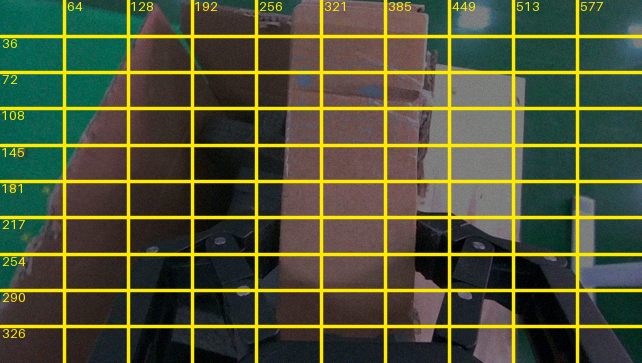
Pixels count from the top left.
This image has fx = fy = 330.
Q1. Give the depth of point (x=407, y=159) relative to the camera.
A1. 14.5 centimeters

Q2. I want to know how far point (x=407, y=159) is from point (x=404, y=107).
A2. 2.3 centimeters

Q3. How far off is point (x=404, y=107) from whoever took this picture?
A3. 14.5 centimeters

